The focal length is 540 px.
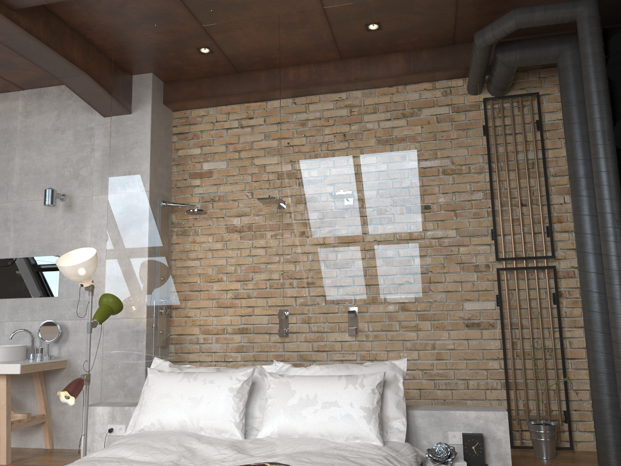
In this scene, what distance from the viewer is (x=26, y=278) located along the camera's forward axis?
4.99 metres

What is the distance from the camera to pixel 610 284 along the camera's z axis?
3.24m

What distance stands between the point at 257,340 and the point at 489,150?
251 cm

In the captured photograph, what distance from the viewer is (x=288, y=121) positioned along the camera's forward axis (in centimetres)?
396

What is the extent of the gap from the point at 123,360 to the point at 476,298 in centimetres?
256

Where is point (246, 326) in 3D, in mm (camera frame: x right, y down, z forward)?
(-452, 658, 3802)

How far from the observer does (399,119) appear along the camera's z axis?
3777 mm

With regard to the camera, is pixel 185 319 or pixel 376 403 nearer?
pixel 376 403

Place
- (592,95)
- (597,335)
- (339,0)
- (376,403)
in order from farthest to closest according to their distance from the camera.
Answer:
(339,0) → (597,335) → (592,95) → (376,403)

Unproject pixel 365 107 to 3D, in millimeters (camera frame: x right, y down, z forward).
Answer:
(397, -896, 3846)

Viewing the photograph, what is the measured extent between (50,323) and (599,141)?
14.9 ft

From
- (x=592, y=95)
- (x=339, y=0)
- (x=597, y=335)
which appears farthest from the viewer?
(x=339, y=0)

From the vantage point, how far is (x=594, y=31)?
136 inches

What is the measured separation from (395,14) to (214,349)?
108 inches

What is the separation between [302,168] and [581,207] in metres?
1.99

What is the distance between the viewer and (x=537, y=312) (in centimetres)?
429

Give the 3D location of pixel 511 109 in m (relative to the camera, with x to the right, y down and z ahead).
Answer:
(1.71, -1.05, 4.58)

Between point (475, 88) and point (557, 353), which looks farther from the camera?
point (557, 353)

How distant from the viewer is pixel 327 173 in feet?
12.6

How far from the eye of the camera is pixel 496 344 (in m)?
3.42

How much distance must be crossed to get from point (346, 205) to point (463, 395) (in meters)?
1.46

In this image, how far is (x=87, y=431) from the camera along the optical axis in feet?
12.2

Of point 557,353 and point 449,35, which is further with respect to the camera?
point 557,353
